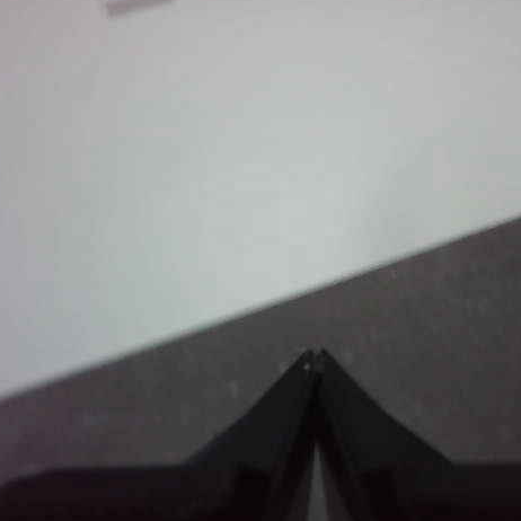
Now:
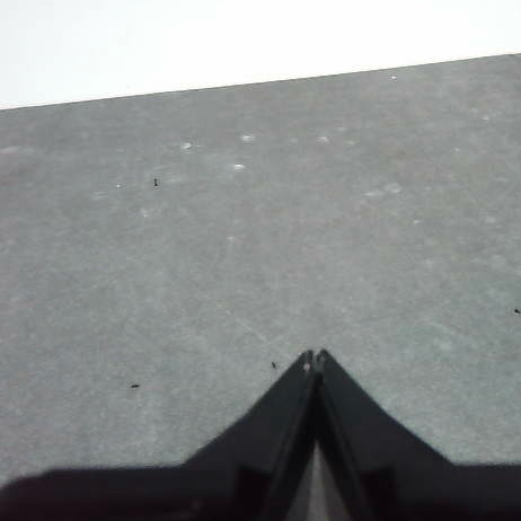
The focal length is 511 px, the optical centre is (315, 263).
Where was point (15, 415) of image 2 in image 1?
out of view
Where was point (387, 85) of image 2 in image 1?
[388, 287]
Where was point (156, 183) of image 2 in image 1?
hidden
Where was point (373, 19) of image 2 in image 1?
[364, 233]
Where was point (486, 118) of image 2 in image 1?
[479, 314]
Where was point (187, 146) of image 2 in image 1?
[234, 392]
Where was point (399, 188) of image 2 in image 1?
[421, 412]
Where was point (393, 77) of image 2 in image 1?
[391, 276]
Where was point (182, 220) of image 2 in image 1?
hidden
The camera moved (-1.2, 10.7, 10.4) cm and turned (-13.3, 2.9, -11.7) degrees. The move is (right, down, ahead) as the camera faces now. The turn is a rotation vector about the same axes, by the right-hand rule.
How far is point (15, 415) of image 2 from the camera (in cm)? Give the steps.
Match in image 1: out of view, so can't triangulate
Depth by eye ≈ 25.7 cm
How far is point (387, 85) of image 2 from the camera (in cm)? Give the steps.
Match in image 1: (388, 287)
Lens distortion: small
Without the rotation = (388, 287) rotated by (13.3, -2.9, 11.7) degrees = (368, 180)
Shift in y = 180 - 85 = 95 px
Pixels from centre = 180 - 263 = -83 px
Depth = (focal length * move down - pixels from centre * move ahead) / shift = (511 * 10.7 - (-83) * 10.4) / 95 = (5467.7 - (-863.2)) / 95 = 6330.9 / 95 = 66.6 cm
